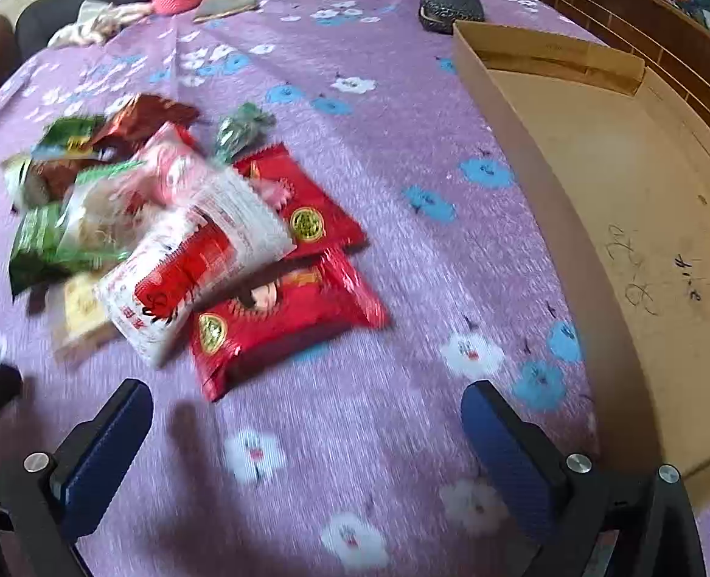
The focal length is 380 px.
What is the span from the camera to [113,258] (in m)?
0.14

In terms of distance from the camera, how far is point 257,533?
0.302 ft

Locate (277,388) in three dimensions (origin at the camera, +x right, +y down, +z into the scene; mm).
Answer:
(-26, 34, 122)

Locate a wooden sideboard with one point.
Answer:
[690, 30]

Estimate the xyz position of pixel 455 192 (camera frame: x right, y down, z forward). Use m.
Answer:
(0.050, -0.046, 0.175)

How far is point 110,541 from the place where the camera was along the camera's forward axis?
85 mm

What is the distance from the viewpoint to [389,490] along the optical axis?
3.90 inches

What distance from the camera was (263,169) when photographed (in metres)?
0.17

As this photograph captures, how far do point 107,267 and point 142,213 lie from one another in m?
0.03

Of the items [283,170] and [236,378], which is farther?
[283,170]

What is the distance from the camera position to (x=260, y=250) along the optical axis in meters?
0.14

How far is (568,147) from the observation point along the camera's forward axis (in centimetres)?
19.4

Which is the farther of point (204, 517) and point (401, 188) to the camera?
point (401, 188)

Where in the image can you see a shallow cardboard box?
[635, 195]

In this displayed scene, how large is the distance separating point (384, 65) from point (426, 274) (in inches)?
8.89

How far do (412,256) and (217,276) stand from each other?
0.08 m

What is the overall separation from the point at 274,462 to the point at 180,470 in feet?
0.11

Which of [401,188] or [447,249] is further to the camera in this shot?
[401,188]

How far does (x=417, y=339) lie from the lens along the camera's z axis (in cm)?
13.0
